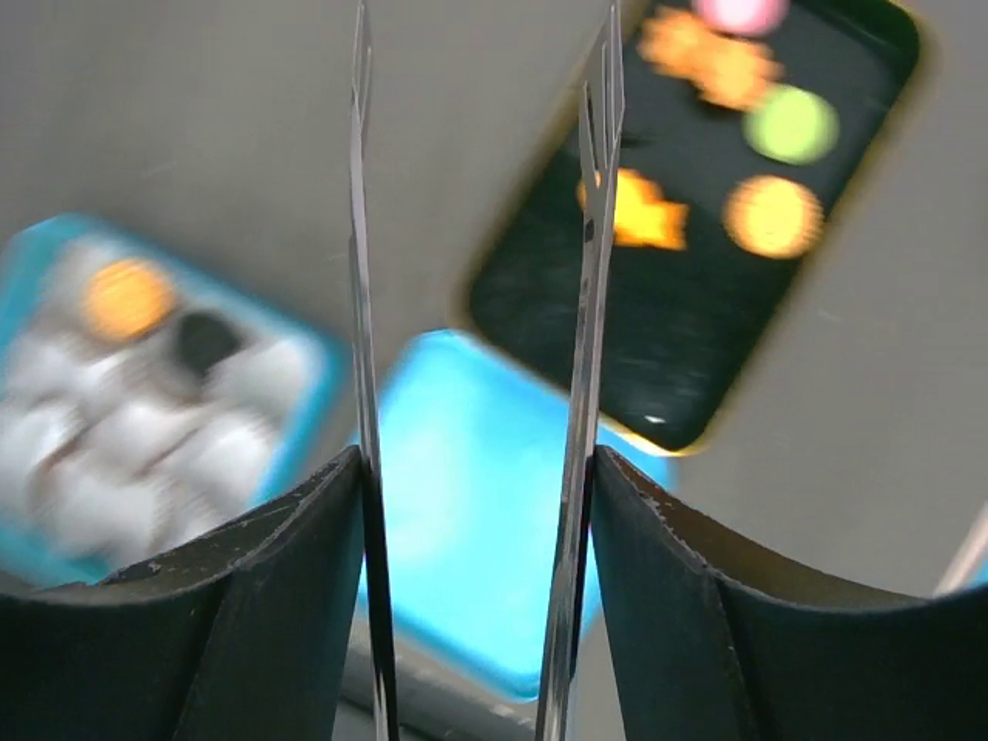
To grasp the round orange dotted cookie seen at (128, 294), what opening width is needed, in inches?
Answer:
approximately 2.1 inches
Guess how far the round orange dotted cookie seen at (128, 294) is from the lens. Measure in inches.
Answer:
approximately 14.7 inches
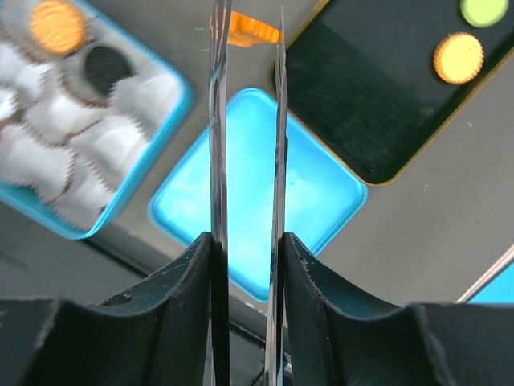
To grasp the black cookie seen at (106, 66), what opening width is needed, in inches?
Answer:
approximately 1.7 inches
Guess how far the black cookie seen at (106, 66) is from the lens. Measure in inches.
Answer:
approximately 11.9 inches
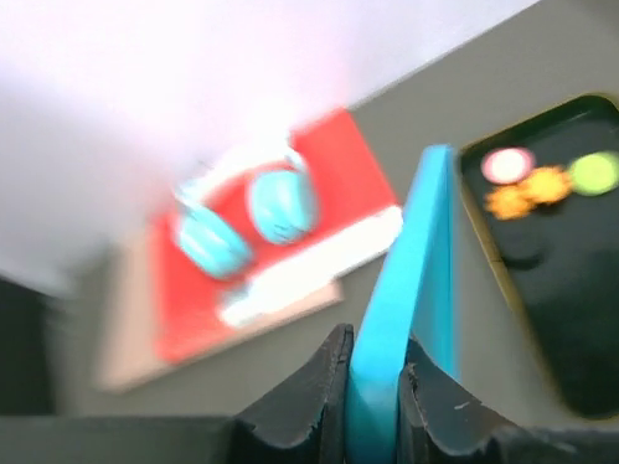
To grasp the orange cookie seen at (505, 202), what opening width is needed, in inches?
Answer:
approximately 1.8 inches
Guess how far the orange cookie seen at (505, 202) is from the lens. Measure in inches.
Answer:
approximately 19.5 inches
